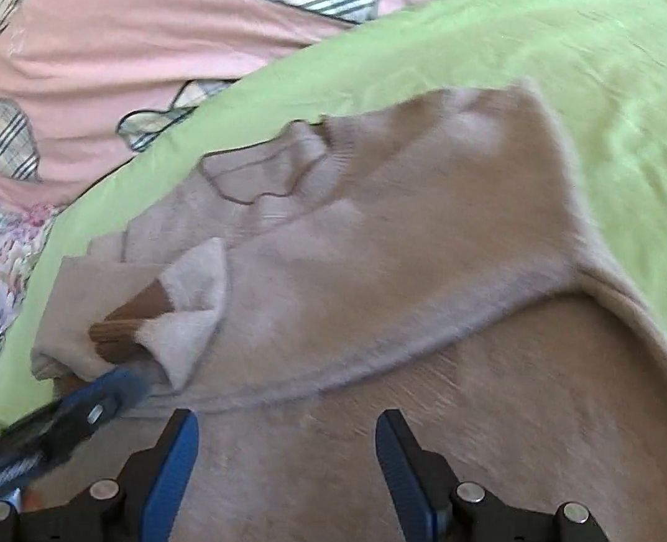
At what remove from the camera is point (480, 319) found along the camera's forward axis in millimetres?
163

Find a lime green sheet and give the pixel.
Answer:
[661, 127]

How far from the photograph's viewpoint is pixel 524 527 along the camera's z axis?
0.064m

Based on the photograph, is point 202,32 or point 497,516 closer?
point 497,516

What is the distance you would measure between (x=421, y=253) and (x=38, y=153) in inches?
25.29

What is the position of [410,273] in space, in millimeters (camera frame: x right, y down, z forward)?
(42, 1, 207)

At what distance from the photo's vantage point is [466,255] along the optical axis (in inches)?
7.48

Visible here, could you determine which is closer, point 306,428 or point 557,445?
point 557,445

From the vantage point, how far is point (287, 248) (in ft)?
0.901

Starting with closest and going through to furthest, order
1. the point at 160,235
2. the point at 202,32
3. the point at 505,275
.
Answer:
the point at 505,275 < the point at 160,235 < the point at 202,32

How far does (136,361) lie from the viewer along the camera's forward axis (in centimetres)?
22.3

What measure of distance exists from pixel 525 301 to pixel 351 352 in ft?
0.299

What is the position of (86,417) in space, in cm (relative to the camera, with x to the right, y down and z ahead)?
(-12.5, 7.3, 15.6)

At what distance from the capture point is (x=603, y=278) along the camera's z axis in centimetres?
12.6

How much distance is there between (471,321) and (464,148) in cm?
12.1

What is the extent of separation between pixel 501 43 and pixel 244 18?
0.963 feet

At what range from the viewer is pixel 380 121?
11.67 inches

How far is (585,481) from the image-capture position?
0.311 ft
